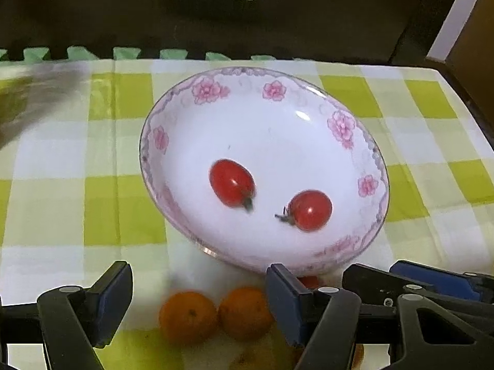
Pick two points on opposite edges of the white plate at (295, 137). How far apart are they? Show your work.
Actual size ≈ 17.7 cm
Edge pixels: (142, 130), (386, 211)
Size in pixels = √((386 - 142)² + (211 - 130)²) = 257 px
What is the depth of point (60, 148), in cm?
28.1
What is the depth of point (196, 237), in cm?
22.0
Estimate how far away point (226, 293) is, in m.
0.234
